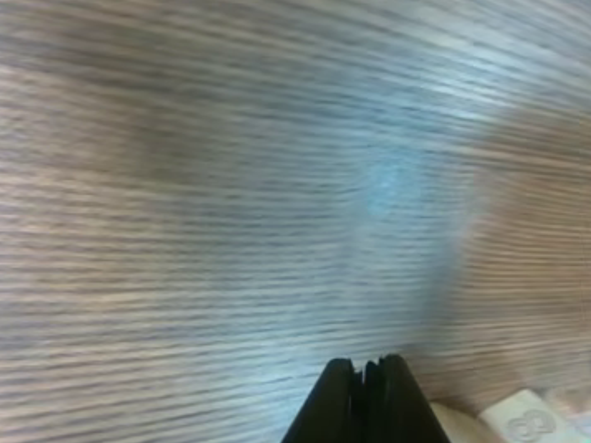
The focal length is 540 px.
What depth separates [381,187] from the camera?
0.132 metres

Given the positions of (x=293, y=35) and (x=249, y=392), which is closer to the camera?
(x=293, y=35)

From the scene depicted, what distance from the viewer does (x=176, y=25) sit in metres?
0.098

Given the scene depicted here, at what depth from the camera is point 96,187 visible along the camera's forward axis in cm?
10.3

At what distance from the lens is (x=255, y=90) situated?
109mm

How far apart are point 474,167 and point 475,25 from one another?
38 mm

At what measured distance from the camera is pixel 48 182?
9.9 cm

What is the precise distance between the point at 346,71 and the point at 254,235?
4.1 cm

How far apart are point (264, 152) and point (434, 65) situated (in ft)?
0.156

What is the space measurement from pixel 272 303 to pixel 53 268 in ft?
0.155

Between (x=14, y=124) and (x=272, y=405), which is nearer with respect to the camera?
(x=14, y=124)

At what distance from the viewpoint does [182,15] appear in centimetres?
9.7

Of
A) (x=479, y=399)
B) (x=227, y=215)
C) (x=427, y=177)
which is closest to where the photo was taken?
(x=227, y=215)

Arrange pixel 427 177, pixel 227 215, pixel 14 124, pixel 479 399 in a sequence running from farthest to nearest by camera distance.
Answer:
pixel 479 399 > pixel 427 177 > pixel 227 215 > pixel 14 124

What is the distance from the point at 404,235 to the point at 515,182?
0.139ft

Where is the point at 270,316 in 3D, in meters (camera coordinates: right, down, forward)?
(-0.005, 0.023, 0.132)

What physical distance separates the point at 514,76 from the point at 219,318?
9.8 centimetres

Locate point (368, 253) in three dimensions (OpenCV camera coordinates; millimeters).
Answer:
(19, 8, 138)

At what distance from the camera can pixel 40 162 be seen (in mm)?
97

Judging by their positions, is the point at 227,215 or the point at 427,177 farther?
the point at 427,177

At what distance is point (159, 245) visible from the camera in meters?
0.112

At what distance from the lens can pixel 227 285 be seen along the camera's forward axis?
123 millimetres

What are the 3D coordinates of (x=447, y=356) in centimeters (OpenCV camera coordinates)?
(5.0, 4.4, 17.1)
